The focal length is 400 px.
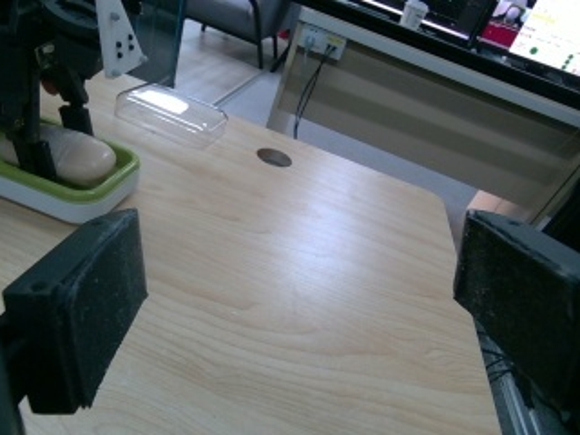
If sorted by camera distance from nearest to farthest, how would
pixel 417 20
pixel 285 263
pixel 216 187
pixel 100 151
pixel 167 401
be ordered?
pixel 167 401 < pixel 100 151 < pixel 285 263 < pixel 216 187 < pixel 417 20

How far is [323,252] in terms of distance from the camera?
400 millimetres

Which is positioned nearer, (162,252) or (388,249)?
(162,252)

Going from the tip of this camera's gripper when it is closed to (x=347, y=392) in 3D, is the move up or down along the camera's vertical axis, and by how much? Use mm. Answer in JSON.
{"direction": "down", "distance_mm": 117}

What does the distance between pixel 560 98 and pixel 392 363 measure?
1263mm

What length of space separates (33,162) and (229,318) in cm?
19.1

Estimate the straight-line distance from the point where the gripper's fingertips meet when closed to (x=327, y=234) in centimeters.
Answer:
31.7

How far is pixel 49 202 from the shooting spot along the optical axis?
0.295 meters

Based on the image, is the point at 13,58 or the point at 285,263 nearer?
the point at 13,58

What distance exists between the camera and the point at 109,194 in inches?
12.60

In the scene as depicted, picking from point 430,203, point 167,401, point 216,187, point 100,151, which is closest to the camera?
point 167,401

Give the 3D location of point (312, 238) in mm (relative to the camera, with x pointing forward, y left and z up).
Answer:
(413, -23, -22)

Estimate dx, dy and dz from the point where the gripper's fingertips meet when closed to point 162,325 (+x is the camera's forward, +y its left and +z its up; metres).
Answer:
(0.162, 0.095, -0.070)

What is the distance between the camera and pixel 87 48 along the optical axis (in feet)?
0.859

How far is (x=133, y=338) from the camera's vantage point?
259mm

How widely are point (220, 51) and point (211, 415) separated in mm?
2993

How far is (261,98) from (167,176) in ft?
6.470

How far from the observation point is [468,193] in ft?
4.689

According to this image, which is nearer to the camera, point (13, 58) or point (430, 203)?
point (13, 58)

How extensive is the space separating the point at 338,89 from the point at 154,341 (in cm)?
122.0

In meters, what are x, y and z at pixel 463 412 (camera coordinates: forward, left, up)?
(0.292, -0.127, -0.144)

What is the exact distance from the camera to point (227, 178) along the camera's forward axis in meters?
0.454

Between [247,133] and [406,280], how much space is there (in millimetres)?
303

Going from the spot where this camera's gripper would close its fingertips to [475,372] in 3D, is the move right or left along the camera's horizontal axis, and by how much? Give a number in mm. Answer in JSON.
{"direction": "right", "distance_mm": 147}

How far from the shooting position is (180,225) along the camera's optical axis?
1.191 feet

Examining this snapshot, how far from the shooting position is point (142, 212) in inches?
14.16

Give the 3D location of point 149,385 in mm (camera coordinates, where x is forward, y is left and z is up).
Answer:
(238, 86, -103)
